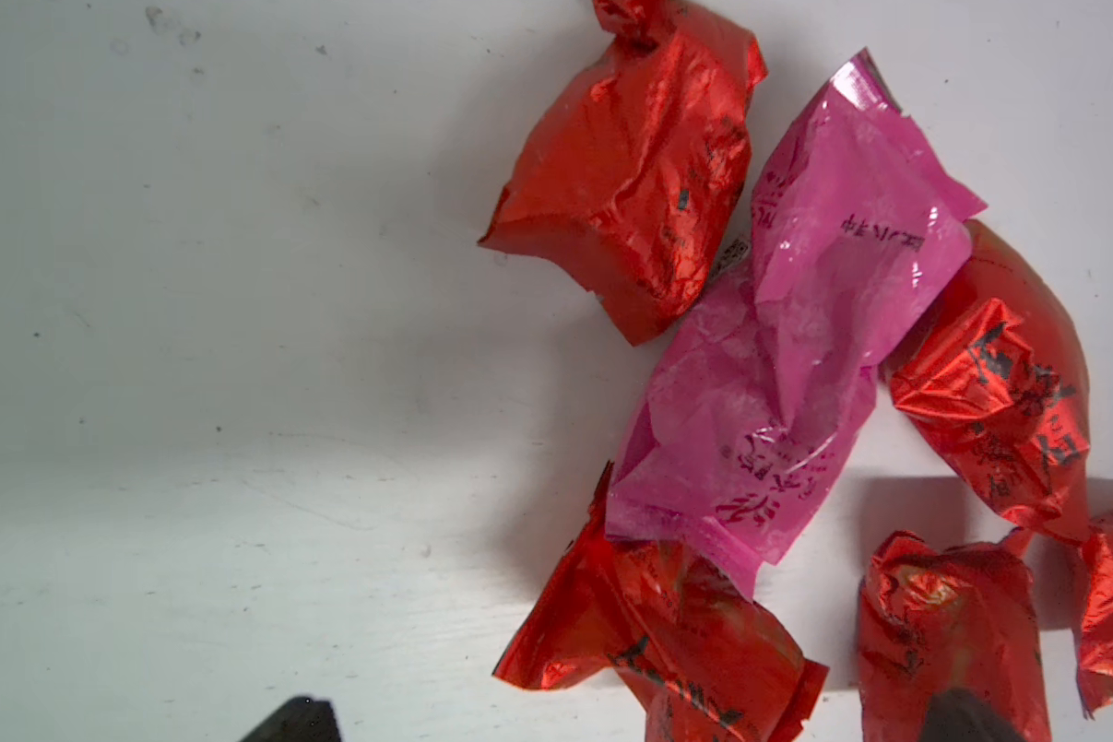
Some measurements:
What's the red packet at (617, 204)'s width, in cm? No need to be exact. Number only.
5
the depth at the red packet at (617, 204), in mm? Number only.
142
